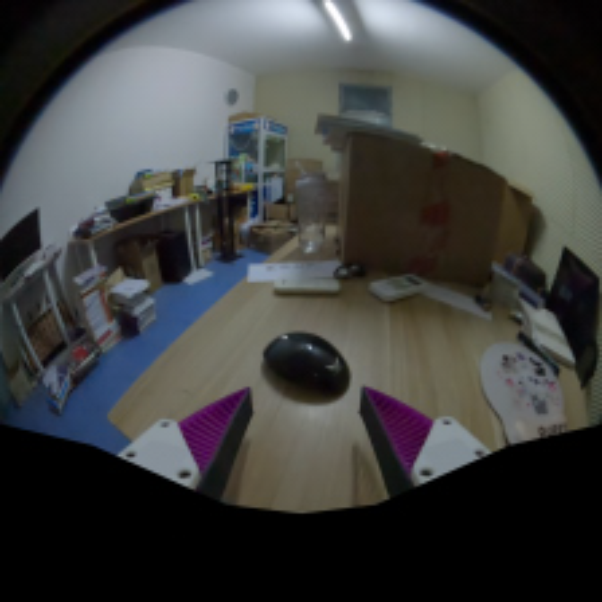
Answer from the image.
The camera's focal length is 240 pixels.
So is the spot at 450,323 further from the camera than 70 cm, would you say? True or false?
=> false
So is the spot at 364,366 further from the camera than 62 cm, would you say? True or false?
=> false
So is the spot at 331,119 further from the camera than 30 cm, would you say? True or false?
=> true
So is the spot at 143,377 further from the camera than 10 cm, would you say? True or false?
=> true
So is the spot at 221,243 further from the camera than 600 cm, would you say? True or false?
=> false
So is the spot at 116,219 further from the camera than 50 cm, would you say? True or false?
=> true
